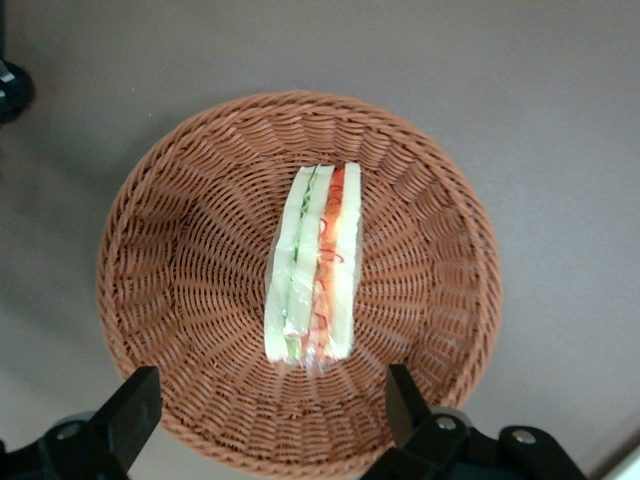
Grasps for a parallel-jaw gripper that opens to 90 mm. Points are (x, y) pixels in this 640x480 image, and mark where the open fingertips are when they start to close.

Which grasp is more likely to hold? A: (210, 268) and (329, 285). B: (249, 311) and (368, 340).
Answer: B

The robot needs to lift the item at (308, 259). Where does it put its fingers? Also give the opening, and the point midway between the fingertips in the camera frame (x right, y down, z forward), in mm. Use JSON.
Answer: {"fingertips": [[251, 289], [370, 308]], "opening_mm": 72, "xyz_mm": [-7, 32, 233]}

